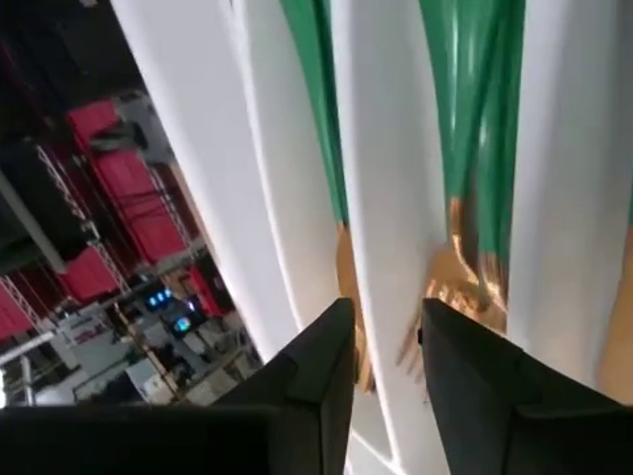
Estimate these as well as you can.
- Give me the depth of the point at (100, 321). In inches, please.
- Around 205.7 in.
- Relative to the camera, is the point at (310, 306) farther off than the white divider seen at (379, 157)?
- Yes.
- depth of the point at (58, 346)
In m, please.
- 4.991 m, roughly.
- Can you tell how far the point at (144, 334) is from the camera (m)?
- Depth: 5.259 m.
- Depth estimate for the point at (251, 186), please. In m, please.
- Its depth is about 0.238 m.
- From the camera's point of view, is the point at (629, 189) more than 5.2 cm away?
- Yes.
